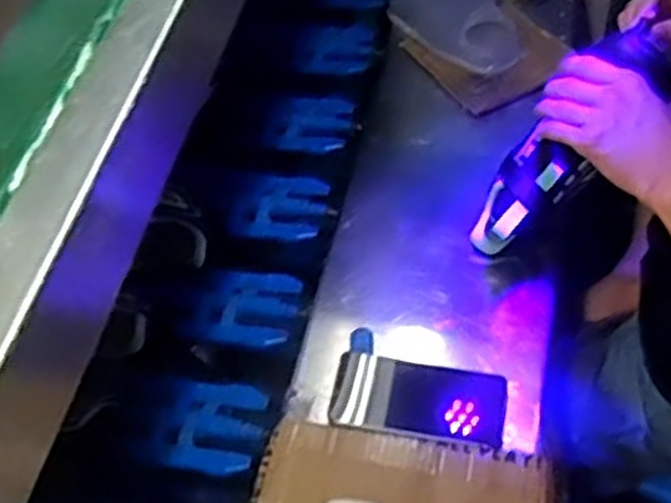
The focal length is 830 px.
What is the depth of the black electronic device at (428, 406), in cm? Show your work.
Opposite edges: (333, 386), (505, 414)
Actual size ~ 16.6 cm
Apparent size = sqrt((505 - 333)**2 + (414 - 386)**2) = 174 px
Distance from the camera = focal length * actual size / apparent size = 830 * 16.6 / 174 = 79.2 cm
